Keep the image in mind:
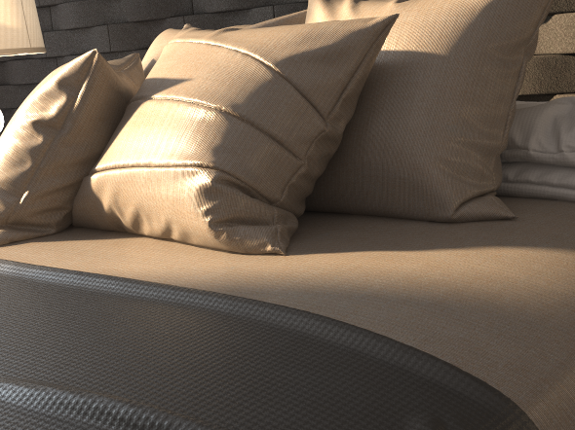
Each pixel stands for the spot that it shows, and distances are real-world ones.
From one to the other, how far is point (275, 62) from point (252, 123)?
0.13 meters

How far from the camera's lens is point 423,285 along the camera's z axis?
1.24m

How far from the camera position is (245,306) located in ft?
3.60

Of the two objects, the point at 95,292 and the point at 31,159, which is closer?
the point at 95,292

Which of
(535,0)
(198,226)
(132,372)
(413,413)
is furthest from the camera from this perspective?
(535,0)

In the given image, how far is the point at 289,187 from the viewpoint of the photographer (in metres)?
1.57

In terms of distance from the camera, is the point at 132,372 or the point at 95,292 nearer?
the point at 132,372

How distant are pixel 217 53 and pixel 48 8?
2.04 metres

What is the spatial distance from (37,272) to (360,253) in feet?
1.71

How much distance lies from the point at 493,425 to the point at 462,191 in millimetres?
771

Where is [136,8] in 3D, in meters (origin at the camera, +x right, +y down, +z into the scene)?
(-0.53, -0.73, 3.05)

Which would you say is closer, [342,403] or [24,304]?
[342,403]

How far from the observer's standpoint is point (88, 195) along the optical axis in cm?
175

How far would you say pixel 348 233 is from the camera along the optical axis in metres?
1.57

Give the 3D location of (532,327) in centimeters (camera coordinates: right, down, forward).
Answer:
(32, 15, 112)

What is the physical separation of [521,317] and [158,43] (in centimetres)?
141

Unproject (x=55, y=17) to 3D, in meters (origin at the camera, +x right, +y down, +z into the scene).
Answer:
(-0.92, -0.78, 3.42)

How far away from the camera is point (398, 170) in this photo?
1620 mm

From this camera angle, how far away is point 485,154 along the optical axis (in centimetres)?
164

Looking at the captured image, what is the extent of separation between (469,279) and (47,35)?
8.52 feet

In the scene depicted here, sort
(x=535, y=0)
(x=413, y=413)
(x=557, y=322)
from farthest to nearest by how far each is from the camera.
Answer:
(x=535, y=0)
(x=557, y=322)
(x=413, y=413)

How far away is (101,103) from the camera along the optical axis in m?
1.73

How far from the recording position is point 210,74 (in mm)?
1608
